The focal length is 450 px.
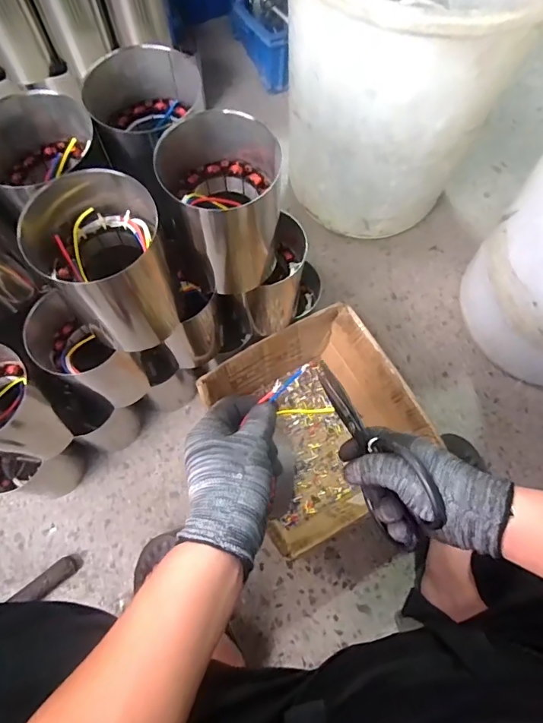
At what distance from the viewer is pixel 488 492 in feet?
1.143

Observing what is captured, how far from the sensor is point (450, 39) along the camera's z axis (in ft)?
1.700

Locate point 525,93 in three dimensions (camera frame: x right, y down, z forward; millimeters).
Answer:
(665, -705, 1167)

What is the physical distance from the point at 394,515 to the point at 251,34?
1118mm

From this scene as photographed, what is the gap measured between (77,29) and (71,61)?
66mm

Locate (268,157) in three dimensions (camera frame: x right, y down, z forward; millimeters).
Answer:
(-3, -216, 472)

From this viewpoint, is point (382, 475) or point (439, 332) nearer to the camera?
point (382, 475)

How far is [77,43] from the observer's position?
2.796 ft

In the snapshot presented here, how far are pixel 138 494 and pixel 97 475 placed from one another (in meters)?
0.083

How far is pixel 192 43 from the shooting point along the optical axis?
94.7 centimetres

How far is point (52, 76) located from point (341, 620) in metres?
1.161

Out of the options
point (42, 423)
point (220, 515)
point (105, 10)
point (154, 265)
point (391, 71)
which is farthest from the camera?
point (105, 10)

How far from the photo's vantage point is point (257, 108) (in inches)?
42.24

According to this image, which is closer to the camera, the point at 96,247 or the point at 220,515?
the point at 220,515

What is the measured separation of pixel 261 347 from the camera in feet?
2.389

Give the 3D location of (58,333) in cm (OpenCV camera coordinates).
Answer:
(-29.0, -3.9, 60.4)

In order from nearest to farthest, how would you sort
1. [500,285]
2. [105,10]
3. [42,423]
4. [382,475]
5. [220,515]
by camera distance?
[220,515], [382,475], [42,423], [500,285], [105,10]

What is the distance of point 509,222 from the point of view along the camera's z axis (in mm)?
682

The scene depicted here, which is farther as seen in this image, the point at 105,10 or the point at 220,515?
the point at 105,10

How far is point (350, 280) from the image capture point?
91.0 cm

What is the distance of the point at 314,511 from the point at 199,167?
0.562 metres

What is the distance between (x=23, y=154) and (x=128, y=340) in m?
0.231

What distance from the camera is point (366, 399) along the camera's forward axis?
2.478 feet
